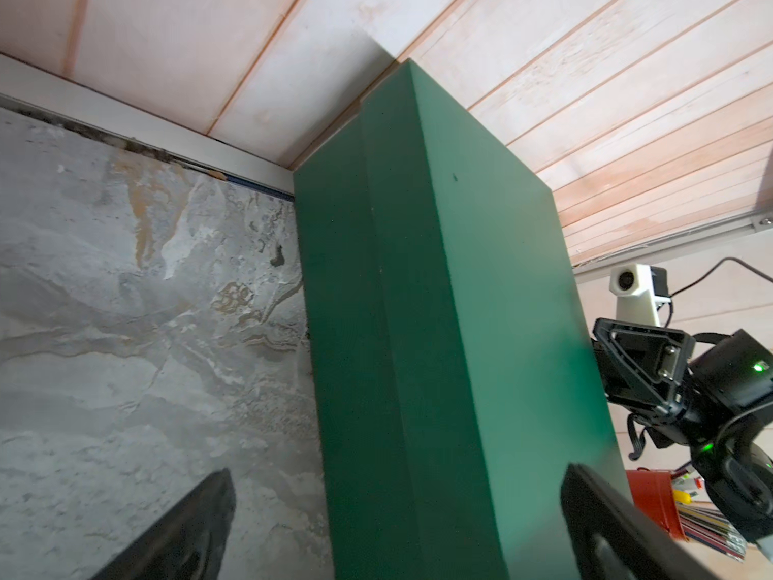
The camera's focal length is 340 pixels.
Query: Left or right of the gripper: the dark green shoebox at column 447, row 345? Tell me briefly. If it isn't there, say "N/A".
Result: right
